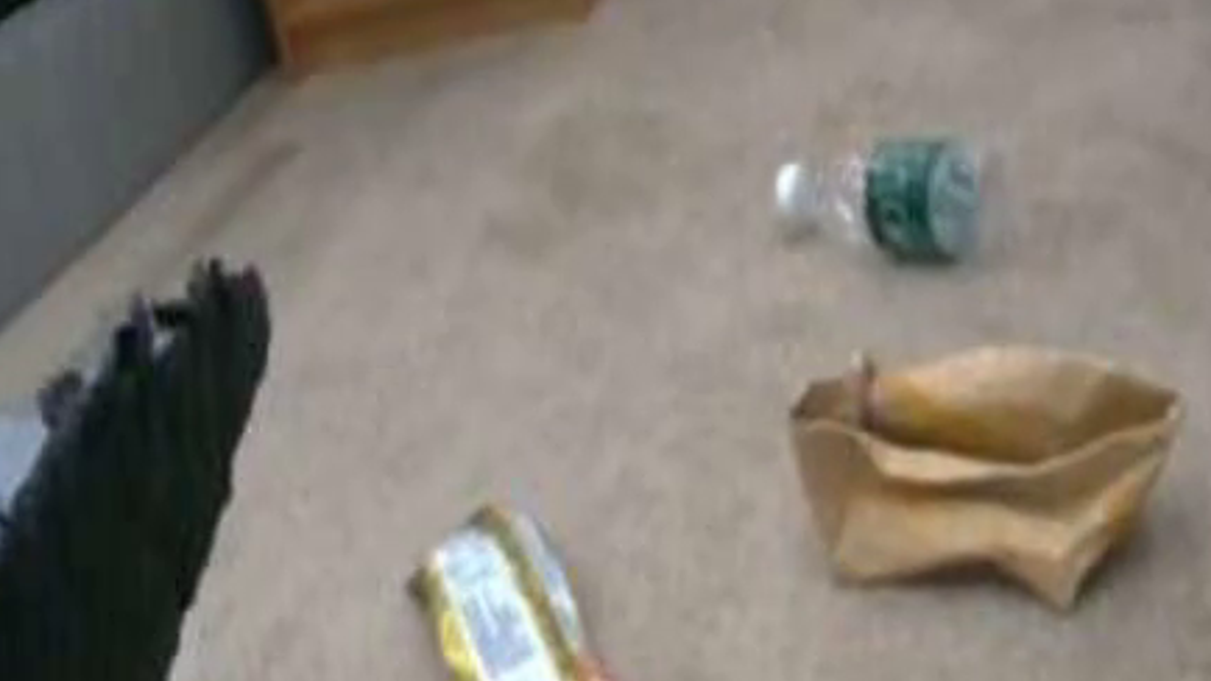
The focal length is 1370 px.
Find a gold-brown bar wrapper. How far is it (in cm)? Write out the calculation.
Position in the image: (492, 590)
Endpoints: (452, 676), (578, 615)
Size in pixels = √((578 - 452)² + (676 - 615)²) = 140 px
Physical size ≈ 6.7 cm
Depth = focal length × physical size / size in pixels = 1370 × 6.7 / 140 = 65.6 cm
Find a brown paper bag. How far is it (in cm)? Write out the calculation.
Position in the image: (1014, 464)
Endpoints: (792, 446), (1149, 491)
Size in pixels = √((1149 - 792)² + (491 - 446)²) = 360 px
Physical size ≈ 17.0 cm
Depth = focal length × physical size / size in pixels = 1370 × 17.0 / 360 = 64.7 cm
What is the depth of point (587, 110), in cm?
135.6
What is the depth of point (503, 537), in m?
0.765
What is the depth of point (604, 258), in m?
1.078
